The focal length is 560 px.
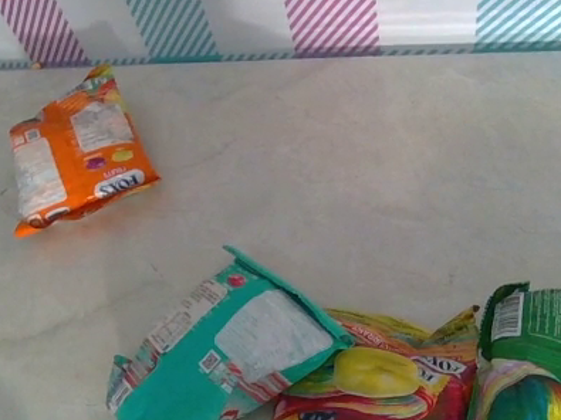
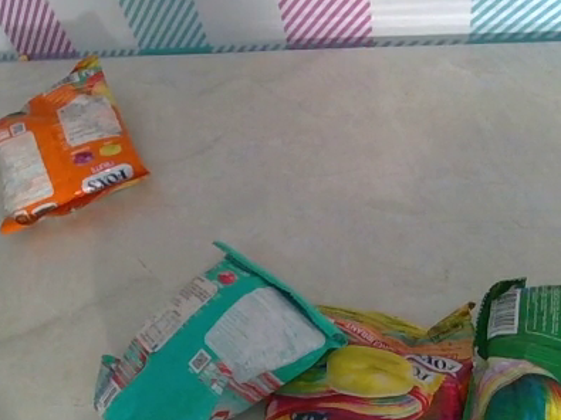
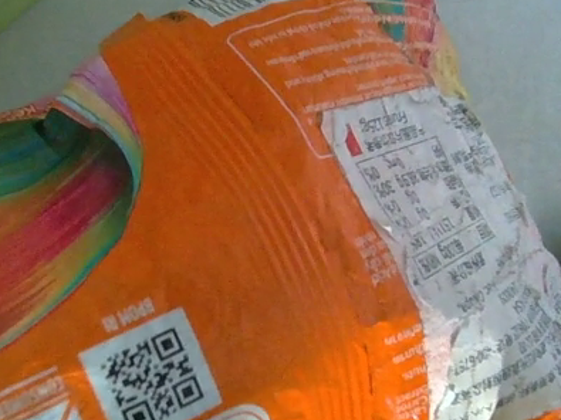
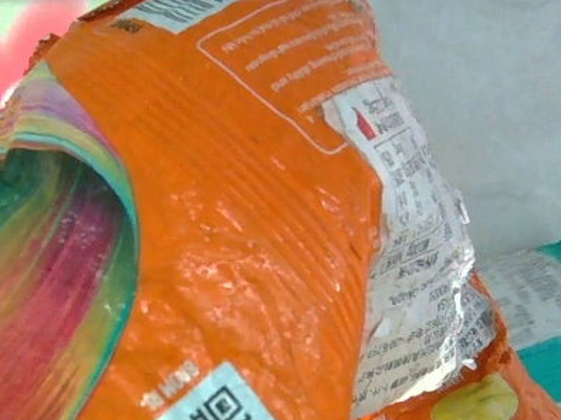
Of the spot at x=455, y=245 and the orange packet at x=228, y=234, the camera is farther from the spot at x=455, y=245.
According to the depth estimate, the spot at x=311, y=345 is 0.058 m from the camera.
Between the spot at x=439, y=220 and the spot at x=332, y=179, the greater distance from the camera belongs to the spot at x=439, y=220.
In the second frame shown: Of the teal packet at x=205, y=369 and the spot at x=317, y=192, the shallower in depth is the teal packet at x=205, y=369.
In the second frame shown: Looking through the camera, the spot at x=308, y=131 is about 0.483 m away.
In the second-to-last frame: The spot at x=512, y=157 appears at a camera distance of 0.147 m.
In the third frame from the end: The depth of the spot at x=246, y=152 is 0.484 m.
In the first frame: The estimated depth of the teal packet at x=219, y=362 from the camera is 0.324 m.
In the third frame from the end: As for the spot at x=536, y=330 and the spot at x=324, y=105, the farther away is the spot at x=324, y=105.
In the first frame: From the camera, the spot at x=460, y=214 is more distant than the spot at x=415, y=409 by 0.119 m.
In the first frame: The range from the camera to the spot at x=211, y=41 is 0.610 m.
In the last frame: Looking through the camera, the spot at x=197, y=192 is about 0.060 m away.
